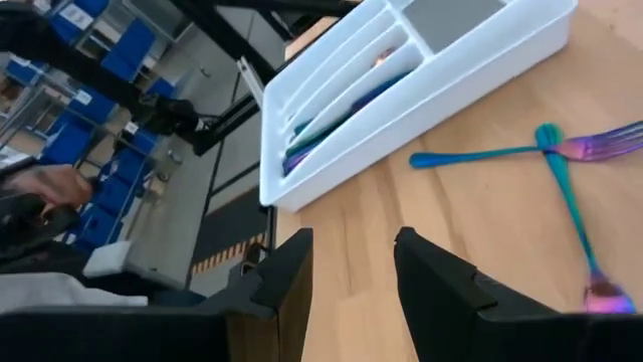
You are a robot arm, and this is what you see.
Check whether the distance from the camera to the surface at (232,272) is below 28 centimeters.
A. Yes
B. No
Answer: B.
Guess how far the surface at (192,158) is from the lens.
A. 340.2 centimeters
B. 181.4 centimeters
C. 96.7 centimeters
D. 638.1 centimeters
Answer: A.
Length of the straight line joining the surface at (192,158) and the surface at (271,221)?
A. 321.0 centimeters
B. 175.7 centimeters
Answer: A.
